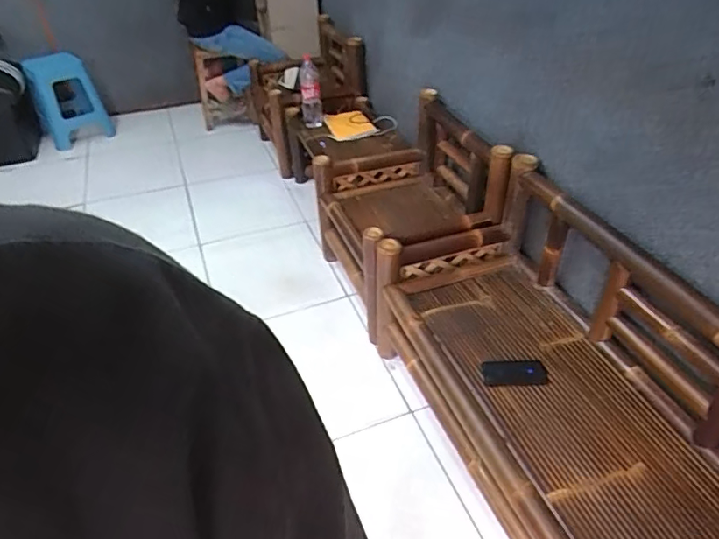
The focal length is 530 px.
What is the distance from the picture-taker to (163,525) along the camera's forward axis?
5.44 inches

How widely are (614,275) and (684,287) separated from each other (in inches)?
6.58

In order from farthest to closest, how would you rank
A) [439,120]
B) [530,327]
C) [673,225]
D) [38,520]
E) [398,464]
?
[439,120] → [398,464] → [530,327] → [673,225] → [38,520]

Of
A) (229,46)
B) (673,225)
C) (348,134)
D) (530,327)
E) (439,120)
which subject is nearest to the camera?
(673,225)

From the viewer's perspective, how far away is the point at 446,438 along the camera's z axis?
151.2 cm

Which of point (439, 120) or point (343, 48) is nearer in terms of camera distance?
point (439, 120)

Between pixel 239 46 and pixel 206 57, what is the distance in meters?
0.218

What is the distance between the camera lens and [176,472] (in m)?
0.138

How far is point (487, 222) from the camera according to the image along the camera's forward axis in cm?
159.3

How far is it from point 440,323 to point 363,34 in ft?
4.883

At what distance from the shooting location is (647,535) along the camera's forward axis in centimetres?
98.2

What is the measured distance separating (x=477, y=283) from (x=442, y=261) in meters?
0.133

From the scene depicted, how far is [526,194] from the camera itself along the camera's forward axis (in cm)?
147.4

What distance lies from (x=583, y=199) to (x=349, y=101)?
1326 mm

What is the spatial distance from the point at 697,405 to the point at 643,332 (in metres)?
0.190

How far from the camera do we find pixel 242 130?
9.177ft

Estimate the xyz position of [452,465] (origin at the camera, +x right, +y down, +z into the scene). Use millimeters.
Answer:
(262, 549, 1470)

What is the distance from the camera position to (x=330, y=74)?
2.448 metres

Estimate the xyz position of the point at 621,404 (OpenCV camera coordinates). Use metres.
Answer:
(0.617, 0.318, 1.211)

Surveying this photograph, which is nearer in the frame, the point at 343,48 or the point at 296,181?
the point at 343,48

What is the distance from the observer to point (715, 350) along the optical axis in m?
1.021

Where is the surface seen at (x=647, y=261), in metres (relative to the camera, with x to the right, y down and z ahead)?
(0.640, -0.018, 1.139)

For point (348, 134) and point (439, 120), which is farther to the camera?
point (348, 134)
